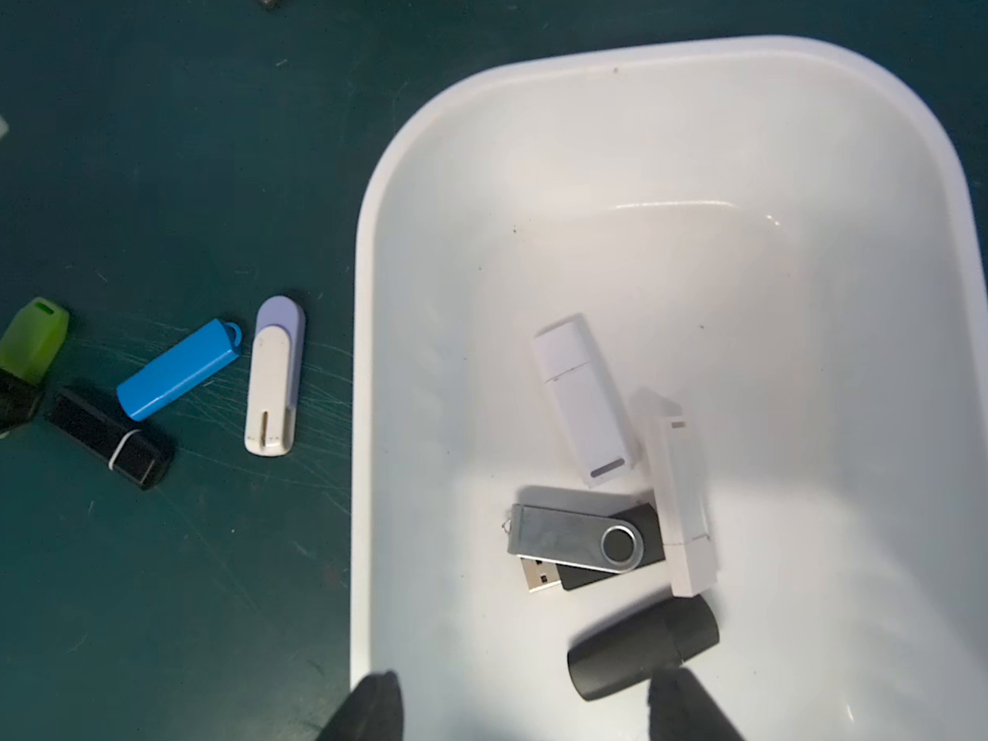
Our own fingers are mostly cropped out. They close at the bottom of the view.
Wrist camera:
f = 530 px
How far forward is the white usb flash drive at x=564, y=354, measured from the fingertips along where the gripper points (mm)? 137 millimeters
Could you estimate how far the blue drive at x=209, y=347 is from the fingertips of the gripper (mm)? 196 millimeters
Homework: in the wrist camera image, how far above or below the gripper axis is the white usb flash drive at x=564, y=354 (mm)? Up: 14 millimeters
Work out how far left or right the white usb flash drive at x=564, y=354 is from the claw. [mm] Right: 20 millimeters
